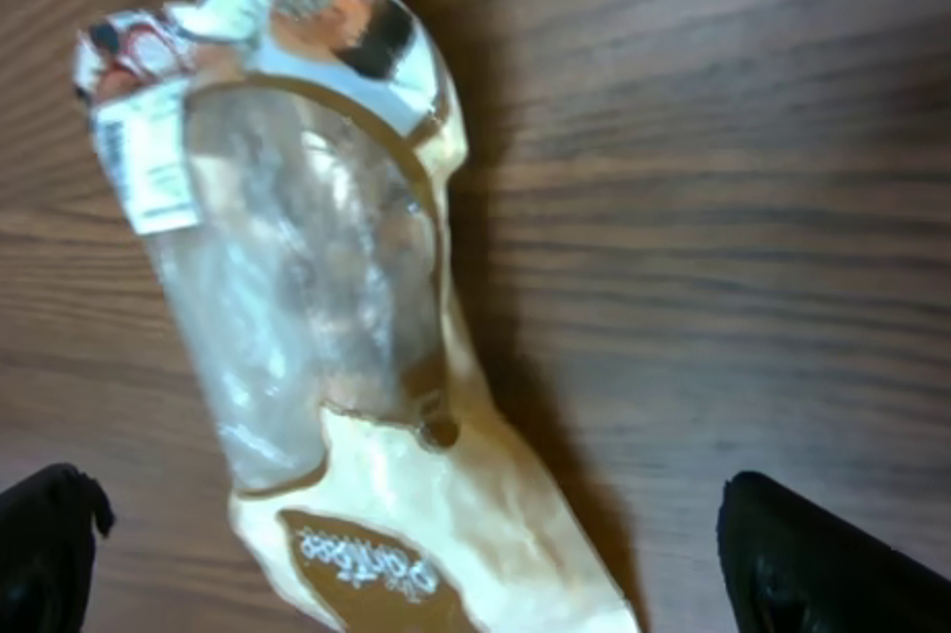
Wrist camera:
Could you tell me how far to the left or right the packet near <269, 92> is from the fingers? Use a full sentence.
The left/right gap between the gripper fingers and the packet near <269, 92> measures 3.5 cm left.

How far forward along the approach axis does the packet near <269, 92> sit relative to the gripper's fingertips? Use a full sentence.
Looking down the gripper's axis, the fingertips are behind the packet near <269, 92> by 8.3 cm.

